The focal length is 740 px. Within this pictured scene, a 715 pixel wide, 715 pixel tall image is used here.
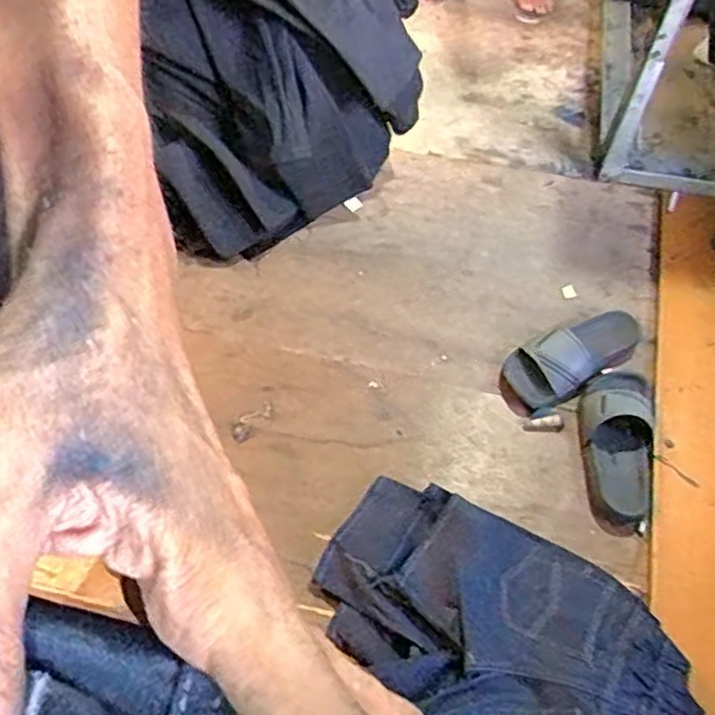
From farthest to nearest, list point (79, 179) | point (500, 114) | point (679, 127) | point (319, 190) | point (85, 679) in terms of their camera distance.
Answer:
point (679, 127), point (500, 114), point (319, 190), point (79, 179), point (85, 679)

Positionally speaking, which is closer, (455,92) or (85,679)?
(85,679)

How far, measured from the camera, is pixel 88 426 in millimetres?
148

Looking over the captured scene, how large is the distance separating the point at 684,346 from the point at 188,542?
1.439 meters

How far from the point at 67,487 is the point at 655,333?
4.697ft

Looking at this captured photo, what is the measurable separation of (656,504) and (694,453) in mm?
144

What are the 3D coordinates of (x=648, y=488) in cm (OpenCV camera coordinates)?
(48.2, 21.7, 122.7)

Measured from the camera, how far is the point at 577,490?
1223mm

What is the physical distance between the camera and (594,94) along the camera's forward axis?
2103mm

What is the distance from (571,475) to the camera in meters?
1.243

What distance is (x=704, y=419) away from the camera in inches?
52.30

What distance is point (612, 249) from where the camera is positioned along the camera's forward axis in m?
1.567

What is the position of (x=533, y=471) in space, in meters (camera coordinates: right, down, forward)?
(0.294, 0.191, 1.242)

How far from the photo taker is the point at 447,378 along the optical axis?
134.0 centimetres

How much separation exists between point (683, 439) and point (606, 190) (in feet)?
2.163

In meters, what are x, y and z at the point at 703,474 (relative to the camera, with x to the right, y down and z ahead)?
(0.593, 0.201, 1.272)

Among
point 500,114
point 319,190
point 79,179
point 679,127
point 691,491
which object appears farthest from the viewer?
point 679,127

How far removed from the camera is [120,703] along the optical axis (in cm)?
14.5

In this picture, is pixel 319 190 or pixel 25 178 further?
pixel 319 190

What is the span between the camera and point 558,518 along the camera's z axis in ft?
3.904

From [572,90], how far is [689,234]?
60.8 centimetres

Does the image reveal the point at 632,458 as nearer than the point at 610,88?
Yes

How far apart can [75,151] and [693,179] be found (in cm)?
167.7
